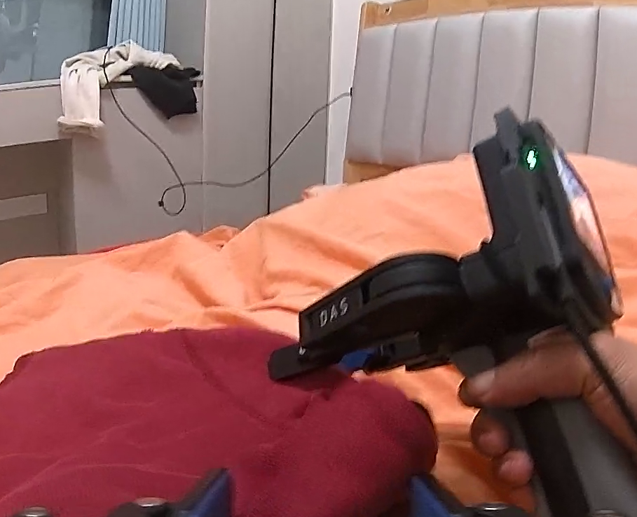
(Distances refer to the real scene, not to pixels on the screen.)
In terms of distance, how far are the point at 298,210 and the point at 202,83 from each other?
1281 millimetres

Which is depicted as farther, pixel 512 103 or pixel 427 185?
pixel 512 103

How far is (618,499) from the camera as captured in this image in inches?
6.00

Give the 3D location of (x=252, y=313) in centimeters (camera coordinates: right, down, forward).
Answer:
(-5.4, 4.4, 42.5)

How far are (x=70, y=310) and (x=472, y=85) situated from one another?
106.2 cm

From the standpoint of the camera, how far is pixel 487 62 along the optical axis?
3.835ft

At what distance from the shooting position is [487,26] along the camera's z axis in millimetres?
1167

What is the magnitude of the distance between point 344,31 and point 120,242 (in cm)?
118.5

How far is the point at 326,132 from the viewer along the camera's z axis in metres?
2.099

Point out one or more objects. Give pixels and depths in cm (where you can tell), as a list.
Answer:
- grey padded headboard (630,85): 87.4 cm
- dark red garment (146,428): 22.5 cm
- hanging cable (174,197)

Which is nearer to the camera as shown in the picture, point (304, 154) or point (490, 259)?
point (490, 259)

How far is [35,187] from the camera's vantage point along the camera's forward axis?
196.4cm

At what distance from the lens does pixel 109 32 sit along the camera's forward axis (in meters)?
1.946

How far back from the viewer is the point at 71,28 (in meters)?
2.214

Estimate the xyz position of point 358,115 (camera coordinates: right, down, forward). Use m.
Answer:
(0.117, -0.435, 1.549)

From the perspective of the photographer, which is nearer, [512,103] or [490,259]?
[490,259]

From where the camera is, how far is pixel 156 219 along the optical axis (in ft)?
5.823

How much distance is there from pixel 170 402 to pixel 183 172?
1.633 m
